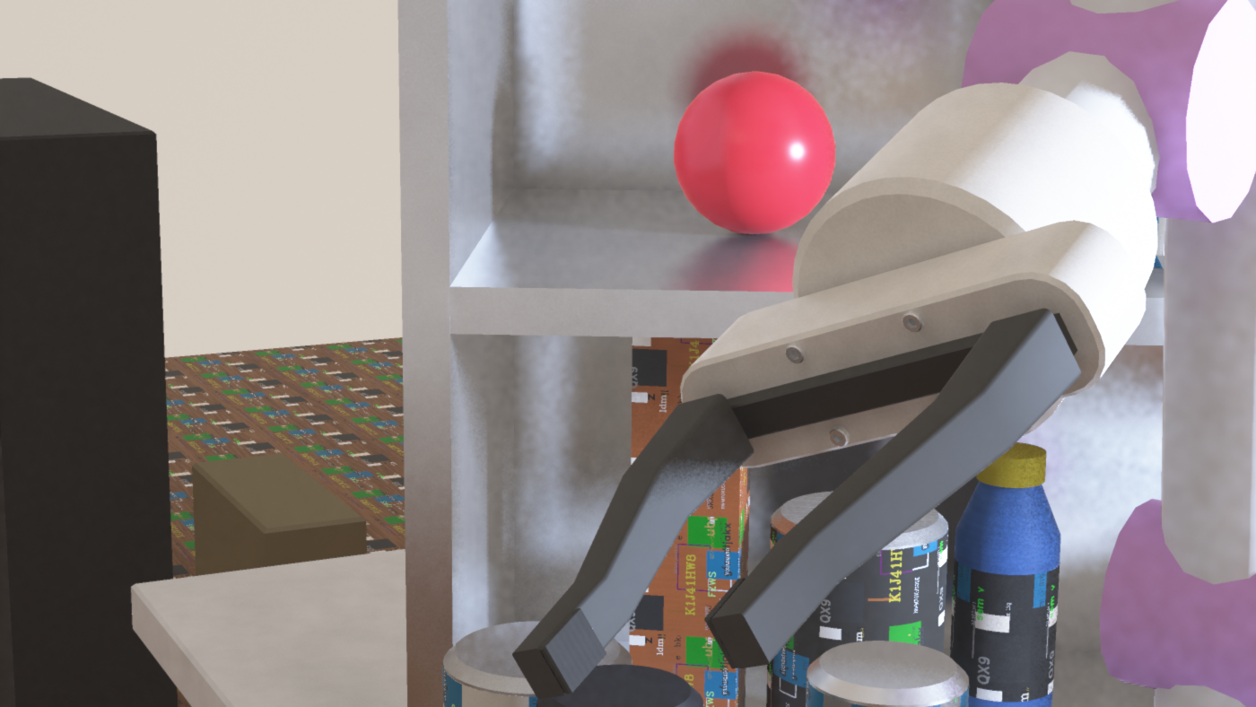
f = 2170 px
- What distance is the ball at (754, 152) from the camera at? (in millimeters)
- 862 mm.
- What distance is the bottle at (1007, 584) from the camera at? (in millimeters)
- 946 mm.
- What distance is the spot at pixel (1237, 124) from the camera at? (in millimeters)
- 603 mm.
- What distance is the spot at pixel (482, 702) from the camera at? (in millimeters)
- 734 mm.
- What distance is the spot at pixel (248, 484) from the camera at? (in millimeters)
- 2295 mm.
